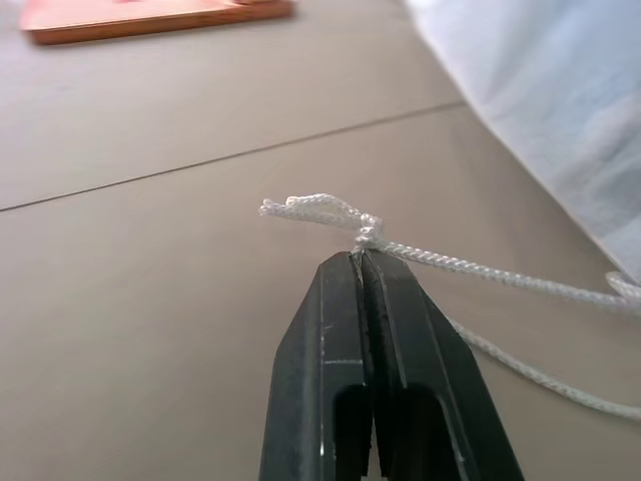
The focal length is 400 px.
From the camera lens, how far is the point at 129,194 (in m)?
0.165

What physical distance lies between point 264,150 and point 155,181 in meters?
0.052

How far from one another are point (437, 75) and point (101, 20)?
0.215 m

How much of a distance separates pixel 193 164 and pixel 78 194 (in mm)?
49

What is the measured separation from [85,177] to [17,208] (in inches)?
1.13

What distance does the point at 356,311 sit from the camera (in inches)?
2.74

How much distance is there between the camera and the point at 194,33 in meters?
0.271

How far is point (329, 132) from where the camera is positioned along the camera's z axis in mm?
201

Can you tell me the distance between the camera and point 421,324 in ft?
0.218

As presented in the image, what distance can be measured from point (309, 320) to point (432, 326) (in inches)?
0.82

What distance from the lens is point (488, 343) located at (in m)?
0.110

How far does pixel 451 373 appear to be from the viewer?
6.0 cm

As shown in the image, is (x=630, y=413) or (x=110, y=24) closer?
(x=630, y=413)

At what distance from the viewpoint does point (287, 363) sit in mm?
63

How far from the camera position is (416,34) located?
271 mm

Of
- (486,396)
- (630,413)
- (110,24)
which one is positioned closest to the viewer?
(486,396)

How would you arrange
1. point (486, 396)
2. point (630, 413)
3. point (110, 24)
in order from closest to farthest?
point (486, 396) < point (630, 413) < point (110, 24)

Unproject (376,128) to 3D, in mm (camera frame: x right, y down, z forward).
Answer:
(31, -61, 207)

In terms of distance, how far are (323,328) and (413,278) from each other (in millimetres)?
22

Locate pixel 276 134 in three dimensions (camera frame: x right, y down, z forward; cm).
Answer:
(-2.1, -5.5, 19.8)

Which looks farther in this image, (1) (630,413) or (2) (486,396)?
(1) (630,413)

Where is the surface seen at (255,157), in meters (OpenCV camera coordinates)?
(-0.029, -0.041, 0.185)
